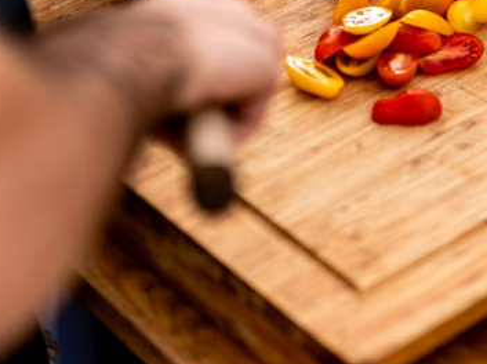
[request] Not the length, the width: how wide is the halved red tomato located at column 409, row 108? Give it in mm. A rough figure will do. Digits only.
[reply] 20
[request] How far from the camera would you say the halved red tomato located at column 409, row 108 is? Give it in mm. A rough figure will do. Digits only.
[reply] 976
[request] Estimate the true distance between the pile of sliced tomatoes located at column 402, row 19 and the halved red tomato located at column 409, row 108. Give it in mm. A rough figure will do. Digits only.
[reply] 77
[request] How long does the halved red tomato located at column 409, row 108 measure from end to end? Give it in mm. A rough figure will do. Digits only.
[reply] 41
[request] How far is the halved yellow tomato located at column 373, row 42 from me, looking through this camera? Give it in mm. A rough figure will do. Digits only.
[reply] 1012
